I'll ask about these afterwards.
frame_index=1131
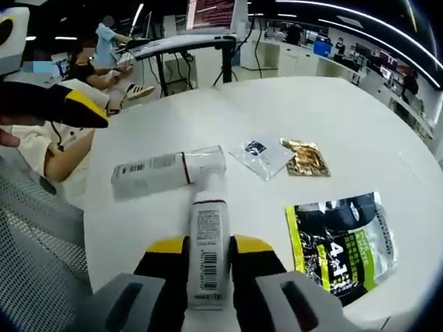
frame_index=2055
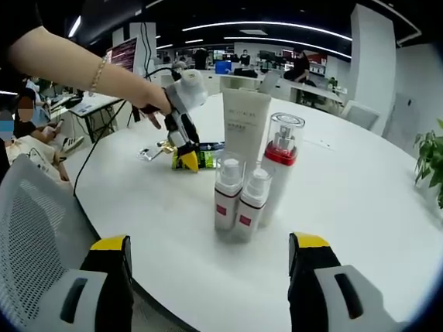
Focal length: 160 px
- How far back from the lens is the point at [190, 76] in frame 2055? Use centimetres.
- 26 cm
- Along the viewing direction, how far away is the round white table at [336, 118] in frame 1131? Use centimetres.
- 29 cm
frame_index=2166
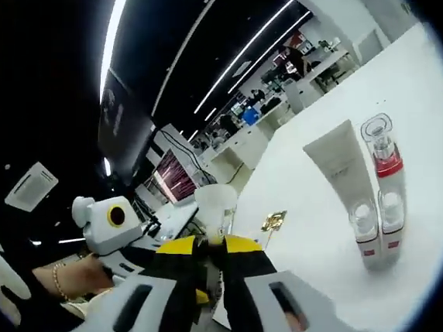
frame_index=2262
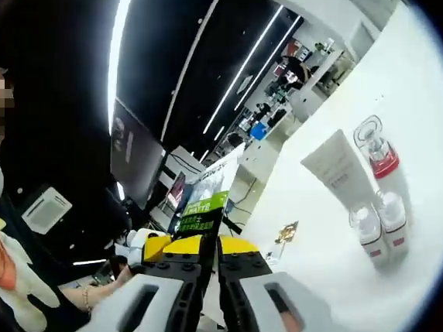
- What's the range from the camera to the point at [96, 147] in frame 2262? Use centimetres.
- 218 cm
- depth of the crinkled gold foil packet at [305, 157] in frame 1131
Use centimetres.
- 20 cm
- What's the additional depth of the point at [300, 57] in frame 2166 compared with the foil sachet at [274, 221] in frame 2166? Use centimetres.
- 207 cm
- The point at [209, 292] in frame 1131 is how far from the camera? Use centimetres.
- 8 cm
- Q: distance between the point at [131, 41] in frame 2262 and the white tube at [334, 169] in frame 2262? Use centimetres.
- 241 cm
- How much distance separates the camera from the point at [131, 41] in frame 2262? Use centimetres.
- 141 cm
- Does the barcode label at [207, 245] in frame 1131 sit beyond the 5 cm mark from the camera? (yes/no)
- yes
